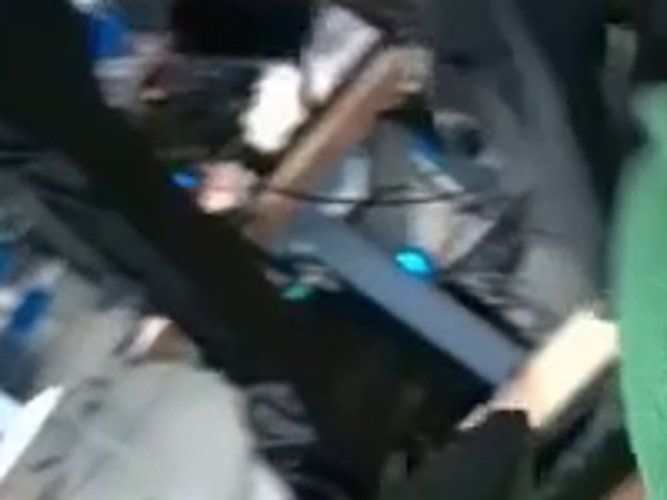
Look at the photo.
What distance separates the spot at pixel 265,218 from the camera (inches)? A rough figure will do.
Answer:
~86 inches
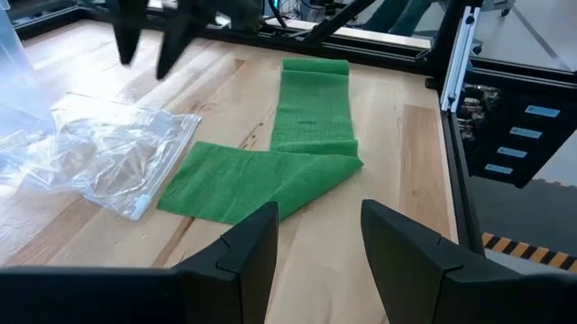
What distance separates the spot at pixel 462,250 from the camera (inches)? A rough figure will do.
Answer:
~3 inches
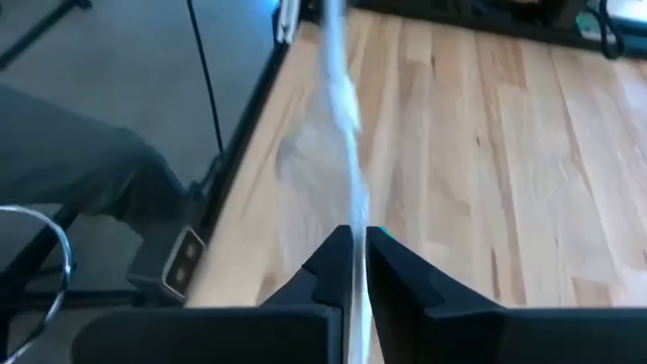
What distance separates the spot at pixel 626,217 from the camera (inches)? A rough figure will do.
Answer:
~13 inches
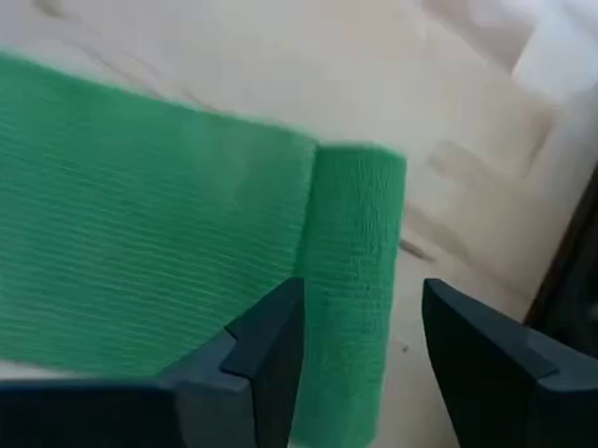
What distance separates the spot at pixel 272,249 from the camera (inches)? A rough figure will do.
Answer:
~6 inches
